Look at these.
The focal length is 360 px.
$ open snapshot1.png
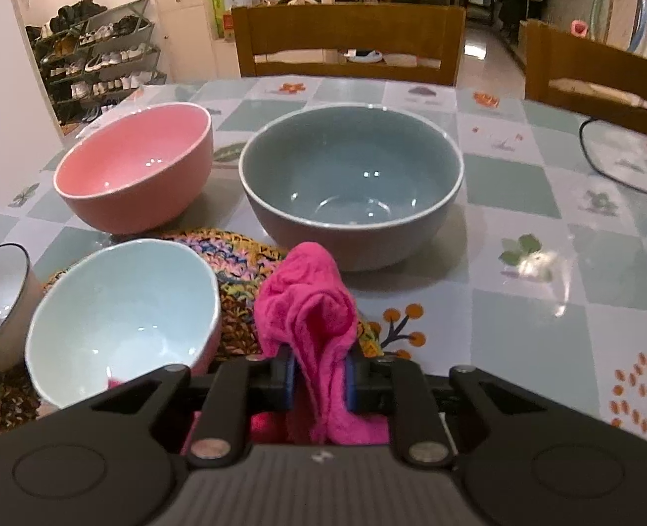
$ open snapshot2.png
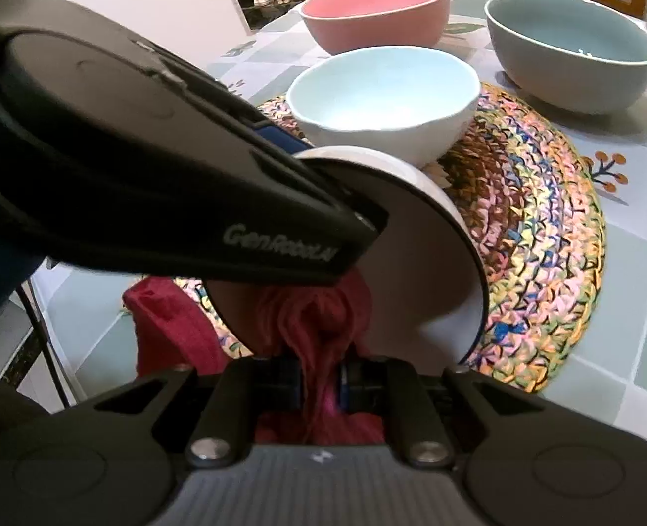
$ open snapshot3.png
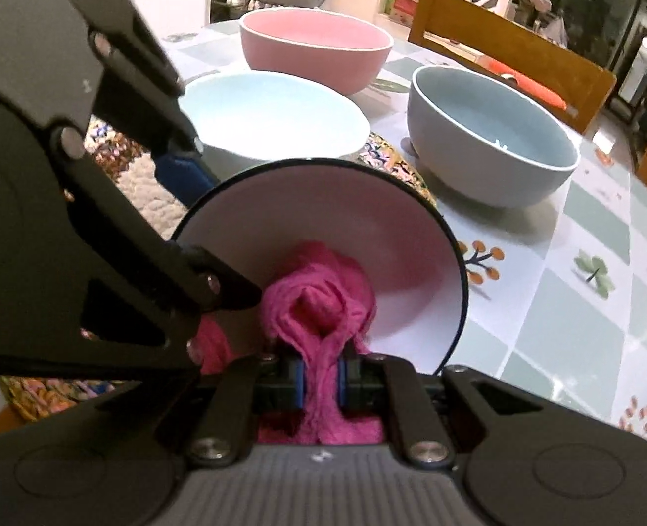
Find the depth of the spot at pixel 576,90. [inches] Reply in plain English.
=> I'd say 19.8 inches.
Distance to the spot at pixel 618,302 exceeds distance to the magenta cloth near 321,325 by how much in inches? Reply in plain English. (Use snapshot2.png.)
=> Just about 1.4 inches.
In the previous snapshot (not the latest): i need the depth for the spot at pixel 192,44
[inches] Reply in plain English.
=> The spot at pixel 192,44 sits about 52.7 inches away.
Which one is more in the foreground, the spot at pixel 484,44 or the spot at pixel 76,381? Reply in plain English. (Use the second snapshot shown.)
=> The spot at pixel 76,381, I think.
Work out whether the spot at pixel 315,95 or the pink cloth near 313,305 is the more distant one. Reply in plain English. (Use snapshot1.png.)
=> The spot at pixel 315,95, by depth.
